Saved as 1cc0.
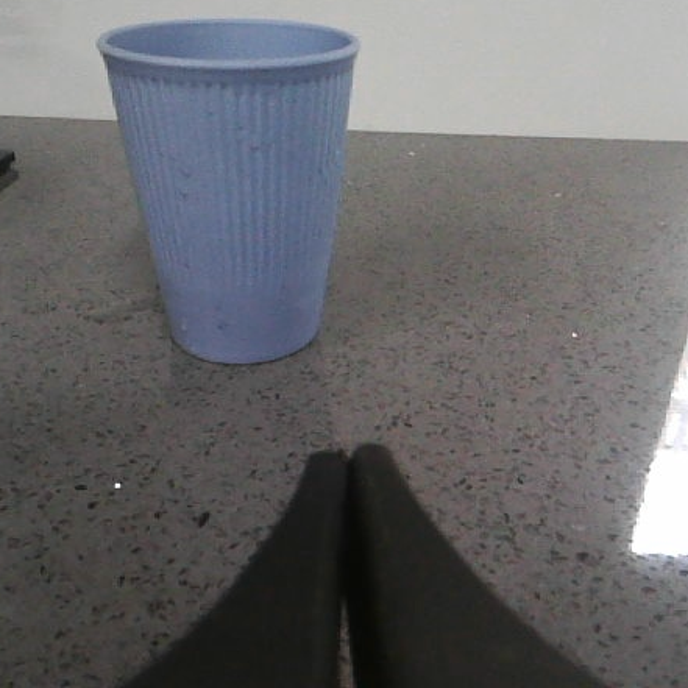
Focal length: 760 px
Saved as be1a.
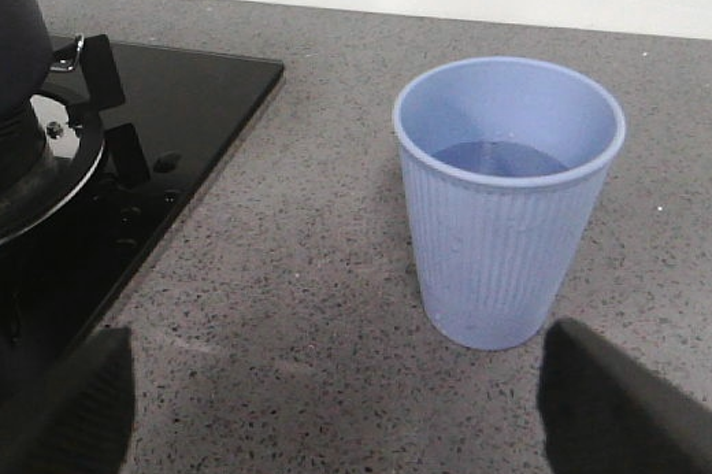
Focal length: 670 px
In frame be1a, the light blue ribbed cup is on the right.
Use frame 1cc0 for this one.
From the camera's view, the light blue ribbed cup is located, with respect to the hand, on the left.
